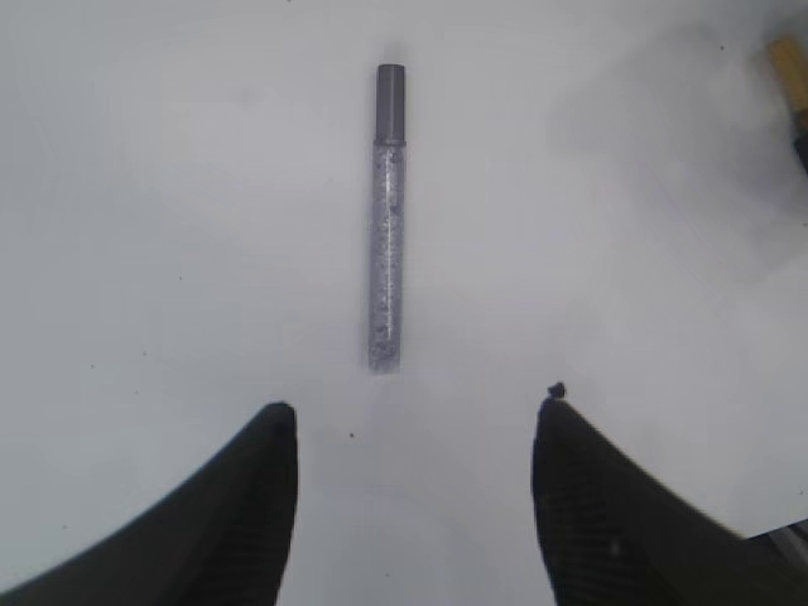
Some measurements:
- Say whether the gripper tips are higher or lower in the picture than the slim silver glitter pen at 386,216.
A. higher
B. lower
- B
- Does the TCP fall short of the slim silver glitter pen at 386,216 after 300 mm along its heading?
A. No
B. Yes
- A
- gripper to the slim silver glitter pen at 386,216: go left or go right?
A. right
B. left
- B
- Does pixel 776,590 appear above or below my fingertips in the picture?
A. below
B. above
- A
